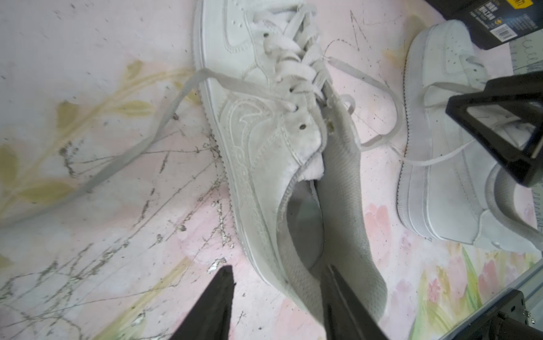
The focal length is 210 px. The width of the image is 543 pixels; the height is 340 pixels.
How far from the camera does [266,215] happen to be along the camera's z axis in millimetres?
123

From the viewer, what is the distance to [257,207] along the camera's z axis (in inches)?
5.05

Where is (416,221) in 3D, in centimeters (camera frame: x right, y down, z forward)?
(18.1, 5.9, 25.4)

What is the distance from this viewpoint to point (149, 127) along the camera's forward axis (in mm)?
176

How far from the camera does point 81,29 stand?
0.16 meters

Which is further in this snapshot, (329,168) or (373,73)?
(373,73)

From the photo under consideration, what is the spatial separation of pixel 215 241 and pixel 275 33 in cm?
16.7

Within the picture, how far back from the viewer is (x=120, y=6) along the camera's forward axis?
170 millimetres

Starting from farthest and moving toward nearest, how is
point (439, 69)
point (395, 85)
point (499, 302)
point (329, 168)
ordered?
point (499, 302) → point (395, 85) → point (439, 69) → point (329, 168)

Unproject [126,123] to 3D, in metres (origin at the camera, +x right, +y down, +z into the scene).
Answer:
(-0.117, -0.035, 0.170)

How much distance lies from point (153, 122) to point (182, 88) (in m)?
0.04

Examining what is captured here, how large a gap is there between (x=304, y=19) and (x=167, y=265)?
20.8cm

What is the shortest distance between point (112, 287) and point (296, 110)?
7.23 inches

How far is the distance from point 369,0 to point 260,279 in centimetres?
35.8

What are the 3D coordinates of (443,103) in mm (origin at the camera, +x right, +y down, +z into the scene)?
(209, -75, 241)

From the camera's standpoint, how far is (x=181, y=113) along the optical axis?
0.18 meters

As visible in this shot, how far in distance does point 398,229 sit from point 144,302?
0.960 feet

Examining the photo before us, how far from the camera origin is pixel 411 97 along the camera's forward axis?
28.1cm

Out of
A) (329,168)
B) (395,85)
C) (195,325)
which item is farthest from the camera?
(395,85)

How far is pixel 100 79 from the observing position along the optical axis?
164 millimetres

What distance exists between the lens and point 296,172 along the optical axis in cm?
11.3

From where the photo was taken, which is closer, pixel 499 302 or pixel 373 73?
pixel 373 73
